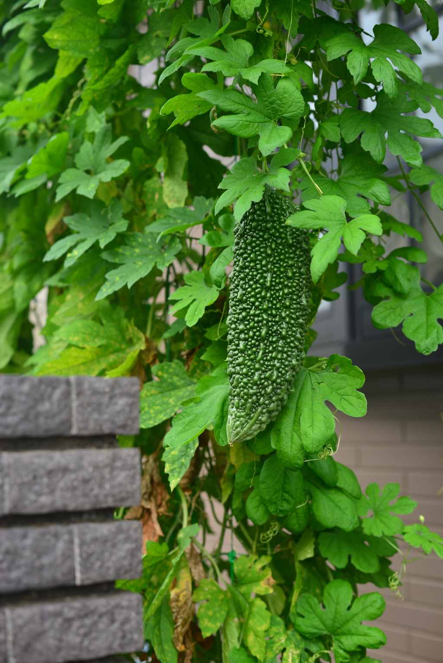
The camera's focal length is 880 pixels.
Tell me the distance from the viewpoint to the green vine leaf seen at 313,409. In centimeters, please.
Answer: 90.2 centimeters.
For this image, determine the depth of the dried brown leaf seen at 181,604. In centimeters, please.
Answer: 108.0 centimeters.
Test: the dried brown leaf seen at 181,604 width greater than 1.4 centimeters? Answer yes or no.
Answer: Yes.
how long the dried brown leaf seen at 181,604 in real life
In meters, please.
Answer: 0.117 meters.
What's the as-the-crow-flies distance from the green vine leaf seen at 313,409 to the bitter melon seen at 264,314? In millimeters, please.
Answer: 112 millimeters.
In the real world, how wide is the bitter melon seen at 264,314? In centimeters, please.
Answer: 7.8 centimeters.
